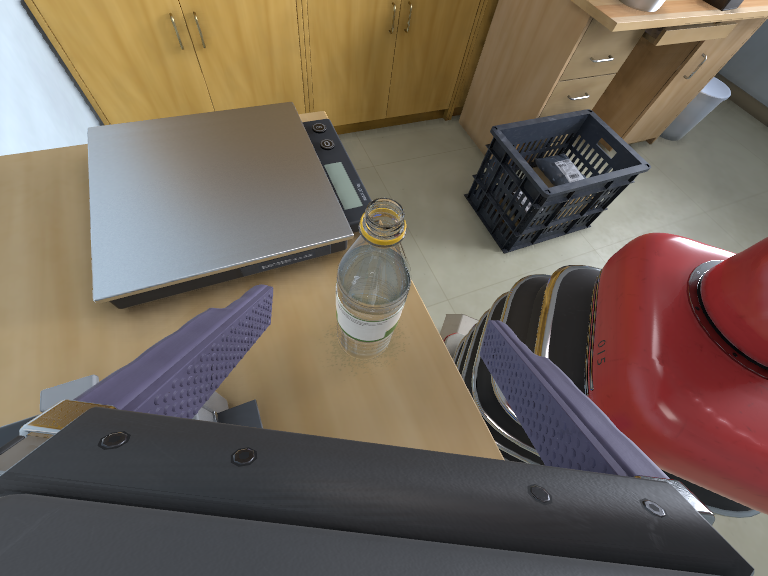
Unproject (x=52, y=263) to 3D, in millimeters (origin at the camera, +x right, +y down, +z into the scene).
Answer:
(-392, -29, 405)

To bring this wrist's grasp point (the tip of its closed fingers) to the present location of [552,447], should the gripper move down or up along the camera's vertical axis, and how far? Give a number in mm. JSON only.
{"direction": "down", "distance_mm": 38}

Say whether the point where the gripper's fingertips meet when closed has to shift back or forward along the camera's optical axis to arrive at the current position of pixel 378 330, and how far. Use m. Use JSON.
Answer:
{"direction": "forward", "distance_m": 0.106}

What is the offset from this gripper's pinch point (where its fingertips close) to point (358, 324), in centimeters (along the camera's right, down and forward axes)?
(-2.0, 1.2, 9.6)

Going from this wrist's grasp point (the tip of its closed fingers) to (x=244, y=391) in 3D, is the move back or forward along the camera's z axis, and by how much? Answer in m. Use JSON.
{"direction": "forward", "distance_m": 0.152}

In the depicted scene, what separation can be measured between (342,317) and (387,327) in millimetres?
42

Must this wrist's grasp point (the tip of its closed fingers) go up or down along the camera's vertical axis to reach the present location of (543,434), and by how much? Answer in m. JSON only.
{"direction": "down", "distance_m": 0.036}

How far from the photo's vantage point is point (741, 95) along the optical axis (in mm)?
2441

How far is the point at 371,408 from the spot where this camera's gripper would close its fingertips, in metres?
0.192

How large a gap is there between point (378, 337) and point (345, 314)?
4.6 cm

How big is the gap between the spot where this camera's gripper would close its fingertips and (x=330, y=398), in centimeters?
19.4

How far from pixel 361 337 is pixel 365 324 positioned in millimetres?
31

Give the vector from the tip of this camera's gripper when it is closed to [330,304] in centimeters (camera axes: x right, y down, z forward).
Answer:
(-6.3, 0.0, 21.3)

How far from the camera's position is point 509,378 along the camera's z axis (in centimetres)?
16.7

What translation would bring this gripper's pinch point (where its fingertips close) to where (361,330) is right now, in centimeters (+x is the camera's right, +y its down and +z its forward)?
(-1.8, 1.8, 10.5)

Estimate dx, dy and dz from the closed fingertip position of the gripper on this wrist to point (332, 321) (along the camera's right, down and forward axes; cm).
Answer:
(-5.9, 2.0, 20.3)

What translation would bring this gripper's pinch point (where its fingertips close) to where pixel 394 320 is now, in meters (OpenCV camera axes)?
(0.012, 0.009, 0.105)

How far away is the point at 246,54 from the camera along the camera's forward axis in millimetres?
1308

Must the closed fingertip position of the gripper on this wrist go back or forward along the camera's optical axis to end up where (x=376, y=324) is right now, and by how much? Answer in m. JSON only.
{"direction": "forward", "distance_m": 0.092}

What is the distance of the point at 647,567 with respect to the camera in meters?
0.058
